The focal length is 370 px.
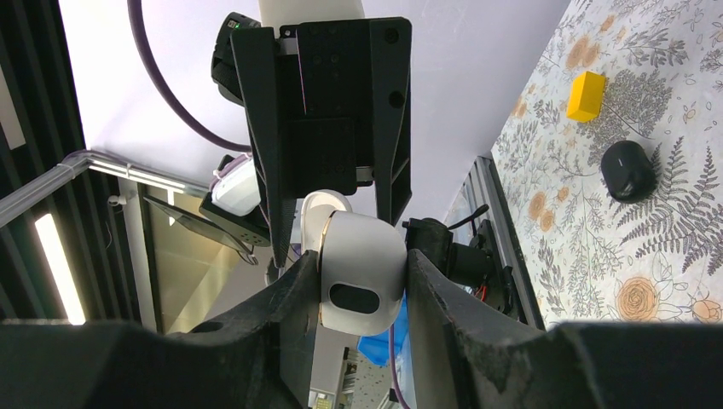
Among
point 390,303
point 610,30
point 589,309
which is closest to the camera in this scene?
point 390,303

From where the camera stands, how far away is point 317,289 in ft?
0.414

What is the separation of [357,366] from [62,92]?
2.455 meters

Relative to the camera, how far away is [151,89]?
2.656ft

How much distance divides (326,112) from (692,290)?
28.2cm

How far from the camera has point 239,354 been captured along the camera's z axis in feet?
0.166

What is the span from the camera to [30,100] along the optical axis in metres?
1.962

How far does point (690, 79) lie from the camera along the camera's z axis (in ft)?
1.018

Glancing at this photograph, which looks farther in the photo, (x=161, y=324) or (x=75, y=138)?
(x=161, y=324)

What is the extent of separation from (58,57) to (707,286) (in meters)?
2.811

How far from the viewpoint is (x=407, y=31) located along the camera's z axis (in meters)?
0.186

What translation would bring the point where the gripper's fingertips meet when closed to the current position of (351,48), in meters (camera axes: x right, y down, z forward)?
(-0.006, -0.105, 0.050)

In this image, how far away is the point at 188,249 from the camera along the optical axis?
138.87 inches

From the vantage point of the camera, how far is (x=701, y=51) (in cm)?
30.8

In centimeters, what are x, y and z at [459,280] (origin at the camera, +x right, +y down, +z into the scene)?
(14.4, 11.0, 56.3)

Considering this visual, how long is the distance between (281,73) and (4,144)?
8.189ft

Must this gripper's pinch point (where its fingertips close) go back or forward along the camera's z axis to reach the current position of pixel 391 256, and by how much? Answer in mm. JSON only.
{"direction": "back", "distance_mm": 22}

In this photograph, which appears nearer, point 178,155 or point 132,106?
point 132,106

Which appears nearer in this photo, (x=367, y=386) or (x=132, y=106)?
(x=132, y=106)

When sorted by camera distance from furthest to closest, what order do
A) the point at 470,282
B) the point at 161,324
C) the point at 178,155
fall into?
the point at 161,324
the point at 178,155
the point at 470,282

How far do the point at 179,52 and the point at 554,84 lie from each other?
708mm

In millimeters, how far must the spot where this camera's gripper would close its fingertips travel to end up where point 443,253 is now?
415

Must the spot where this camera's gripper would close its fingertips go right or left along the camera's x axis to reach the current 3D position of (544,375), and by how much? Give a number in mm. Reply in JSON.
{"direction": "right", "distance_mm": 20}

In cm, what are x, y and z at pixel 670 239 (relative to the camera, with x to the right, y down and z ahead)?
(23.9, 2.4, 28.5)

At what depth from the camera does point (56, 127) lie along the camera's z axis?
2164 mm

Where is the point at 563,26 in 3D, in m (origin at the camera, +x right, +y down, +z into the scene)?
(0.310, -0.285, 0.571)

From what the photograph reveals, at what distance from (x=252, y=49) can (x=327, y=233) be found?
0.372ft
